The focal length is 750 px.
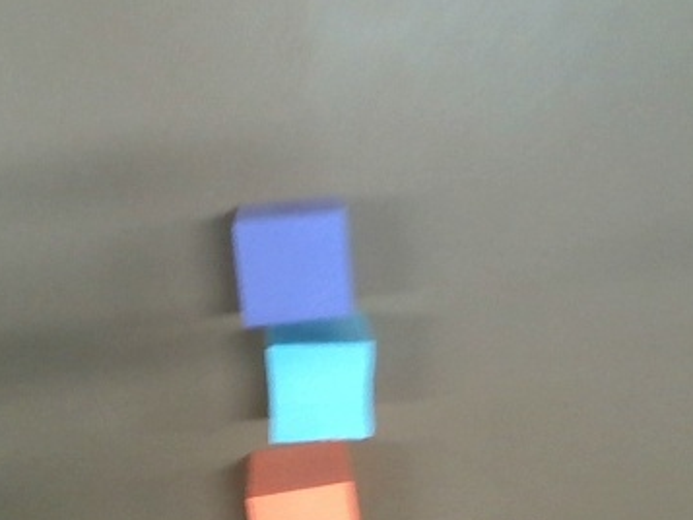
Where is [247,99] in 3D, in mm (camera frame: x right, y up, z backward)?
(-58, 93, -438)

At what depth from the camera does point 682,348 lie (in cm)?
50.6

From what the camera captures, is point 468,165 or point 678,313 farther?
point 678,313

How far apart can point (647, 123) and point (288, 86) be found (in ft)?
0.72

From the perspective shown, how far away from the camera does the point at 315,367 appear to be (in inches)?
16.85

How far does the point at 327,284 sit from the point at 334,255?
0.02m

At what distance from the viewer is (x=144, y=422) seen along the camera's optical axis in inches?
19.10

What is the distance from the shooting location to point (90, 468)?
49.0 centimetres

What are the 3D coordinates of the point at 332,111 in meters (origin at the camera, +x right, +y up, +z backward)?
(-0.008, 0.088, -0.445)

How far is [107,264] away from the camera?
0.46 meters

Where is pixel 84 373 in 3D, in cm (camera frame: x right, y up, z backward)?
(-16.6, -7.2, -47.3)

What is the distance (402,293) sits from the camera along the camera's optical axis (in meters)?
0.48

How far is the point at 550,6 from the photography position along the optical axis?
44.1 cm

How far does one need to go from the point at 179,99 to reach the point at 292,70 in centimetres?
6.7

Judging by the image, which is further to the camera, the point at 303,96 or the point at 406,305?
the point at 406,305

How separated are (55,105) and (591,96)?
317mm

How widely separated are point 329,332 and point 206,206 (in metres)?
0.11

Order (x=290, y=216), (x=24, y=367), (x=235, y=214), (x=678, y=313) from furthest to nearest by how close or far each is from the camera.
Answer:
(x=678, y=313), (x=24, y=367), (x=235, y=214), (x=290, y=216)

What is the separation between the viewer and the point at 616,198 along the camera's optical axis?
0.47 metres

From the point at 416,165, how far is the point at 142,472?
0.882 ft

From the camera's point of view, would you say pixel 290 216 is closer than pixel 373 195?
Yes

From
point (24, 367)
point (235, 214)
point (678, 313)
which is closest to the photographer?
point (235, 214)

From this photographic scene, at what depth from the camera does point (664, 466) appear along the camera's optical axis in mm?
529
